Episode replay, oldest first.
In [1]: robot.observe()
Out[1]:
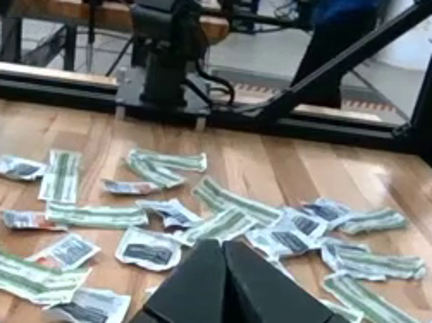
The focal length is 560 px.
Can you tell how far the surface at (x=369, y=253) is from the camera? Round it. ~50 centimeters
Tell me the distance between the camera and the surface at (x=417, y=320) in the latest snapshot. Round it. ~42 centimeters
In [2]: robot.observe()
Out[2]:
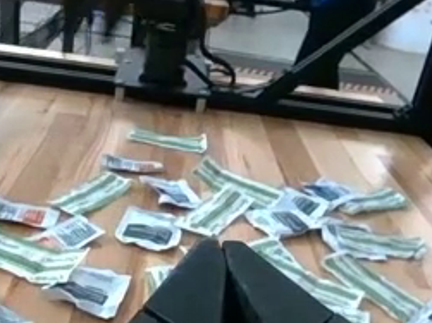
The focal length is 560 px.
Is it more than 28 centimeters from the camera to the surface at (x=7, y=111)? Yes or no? yes
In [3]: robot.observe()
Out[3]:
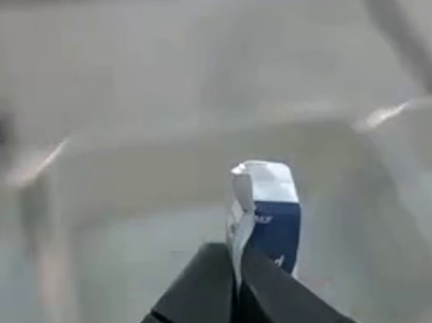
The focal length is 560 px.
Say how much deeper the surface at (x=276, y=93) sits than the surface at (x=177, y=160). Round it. ~123 centimeters
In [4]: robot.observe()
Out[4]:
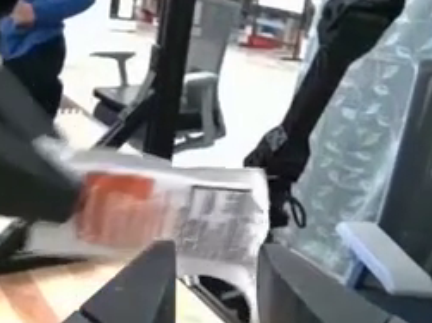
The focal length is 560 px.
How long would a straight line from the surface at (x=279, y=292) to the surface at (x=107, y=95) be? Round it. ~289 centimeters
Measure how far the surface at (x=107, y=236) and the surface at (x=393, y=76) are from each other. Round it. ~250 centimeters
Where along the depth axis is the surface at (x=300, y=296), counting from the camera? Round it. ~8 centimeters
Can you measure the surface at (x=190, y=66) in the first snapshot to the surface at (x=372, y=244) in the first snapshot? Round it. ~38 centimeters
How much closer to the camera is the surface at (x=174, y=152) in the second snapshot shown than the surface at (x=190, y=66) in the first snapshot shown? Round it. 18 centimeters
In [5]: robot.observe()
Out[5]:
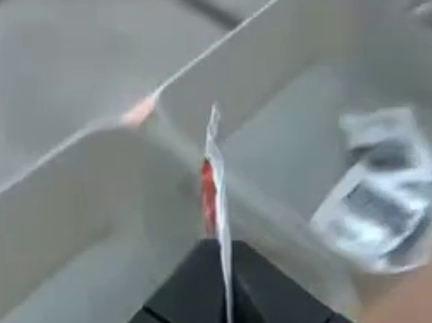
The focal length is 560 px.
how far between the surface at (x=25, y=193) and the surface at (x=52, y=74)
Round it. ~145 centimeters
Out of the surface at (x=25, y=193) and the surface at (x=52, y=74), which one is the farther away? the surface at (x=52, y=74)
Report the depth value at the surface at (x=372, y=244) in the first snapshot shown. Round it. ~52 centimeters
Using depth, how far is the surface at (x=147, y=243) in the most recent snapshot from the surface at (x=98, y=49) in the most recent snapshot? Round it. ~148 centimeters
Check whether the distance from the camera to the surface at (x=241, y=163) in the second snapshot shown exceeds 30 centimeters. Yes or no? yes
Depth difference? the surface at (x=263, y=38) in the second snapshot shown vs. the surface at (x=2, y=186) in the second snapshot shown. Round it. ~325 centimeters
